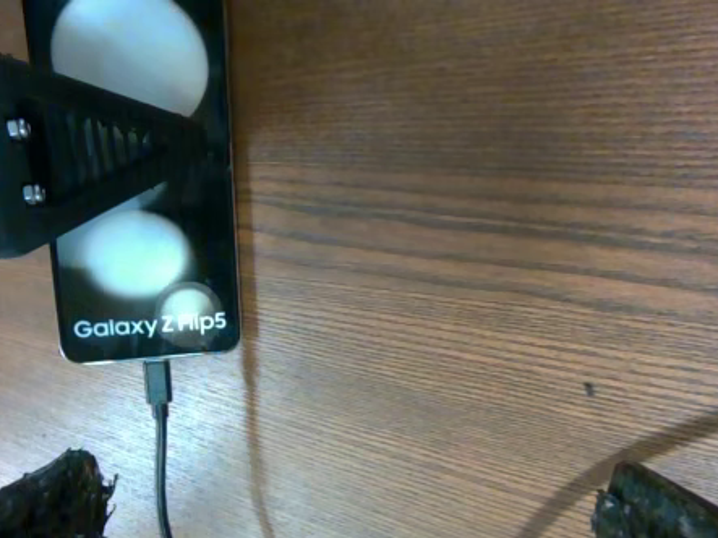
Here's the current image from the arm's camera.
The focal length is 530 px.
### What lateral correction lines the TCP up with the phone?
Left: 0.09 meters.

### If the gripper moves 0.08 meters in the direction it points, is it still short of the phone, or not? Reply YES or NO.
YES.

